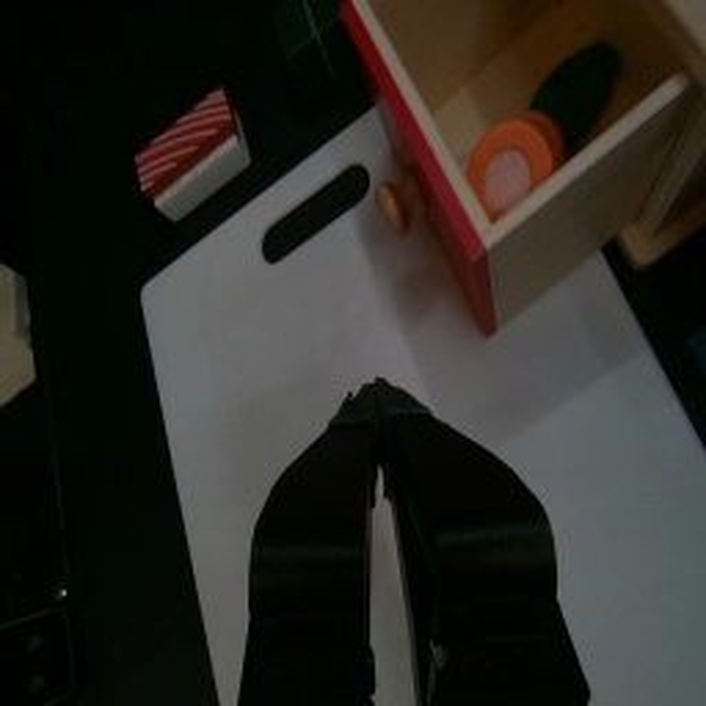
### Tell me how far into the scene the point at (199, 271) sits, measured from the camera.
a) 18.1 inches
b) 11.8 inches
b)

### Which one is deeper in the image, the point at (155, 500) or the point at (654, 409)?
a) the point at (155, 500)
b) the point at (654, 409)
a)

### What depth does the camera see the point at (296, 202) at?
a) 7.7 inches
b) 11.2 inches
b)

